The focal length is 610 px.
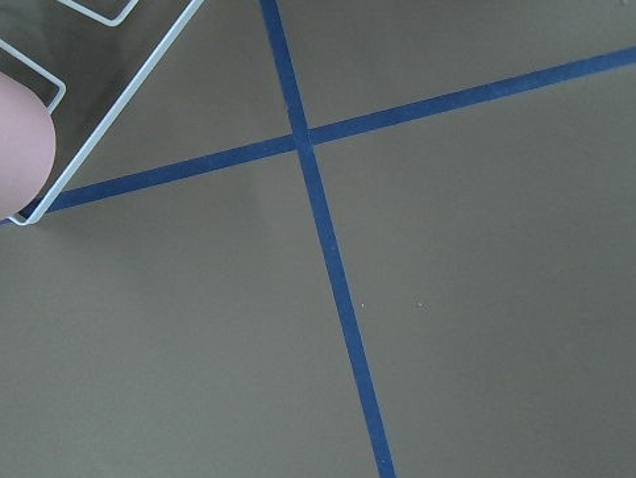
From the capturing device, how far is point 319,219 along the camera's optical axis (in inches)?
14.52

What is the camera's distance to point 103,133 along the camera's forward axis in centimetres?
35.8

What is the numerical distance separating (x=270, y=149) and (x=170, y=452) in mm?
195

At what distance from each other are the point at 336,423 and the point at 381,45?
0.756 feet

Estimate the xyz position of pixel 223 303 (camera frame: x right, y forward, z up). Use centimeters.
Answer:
(-5.7, 37.2, -3.9)

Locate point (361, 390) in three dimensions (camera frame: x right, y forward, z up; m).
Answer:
(0.027, 0.380, -0.093)

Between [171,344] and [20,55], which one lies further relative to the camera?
[171,344]

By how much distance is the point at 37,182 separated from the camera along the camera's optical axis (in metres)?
0.292

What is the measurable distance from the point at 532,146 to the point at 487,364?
135 millimetres

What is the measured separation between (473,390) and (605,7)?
0.243m

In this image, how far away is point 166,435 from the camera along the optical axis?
0.379 meters

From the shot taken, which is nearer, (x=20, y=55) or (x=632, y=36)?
(x=20, y=55)

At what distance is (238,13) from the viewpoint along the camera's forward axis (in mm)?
355

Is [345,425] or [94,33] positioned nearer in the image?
[94,33]

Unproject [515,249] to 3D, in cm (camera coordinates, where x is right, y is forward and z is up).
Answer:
(12.0, 37.5, -0.6)

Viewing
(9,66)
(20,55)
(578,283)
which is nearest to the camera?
(20,55)

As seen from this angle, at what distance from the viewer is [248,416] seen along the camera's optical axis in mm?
380

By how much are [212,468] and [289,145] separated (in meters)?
0.203

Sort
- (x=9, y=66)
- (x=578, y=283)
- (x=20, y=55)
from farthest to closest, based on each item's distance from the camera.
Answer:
(x=578, y=283) → (x=9, y=66) → (x=20, y=55)

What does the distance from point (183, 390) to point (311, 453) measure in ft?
0.288

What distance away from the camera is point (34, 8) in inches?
13.75

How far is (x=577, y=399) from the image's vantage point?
386 mm

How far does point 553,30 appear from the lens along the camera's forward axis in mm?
362
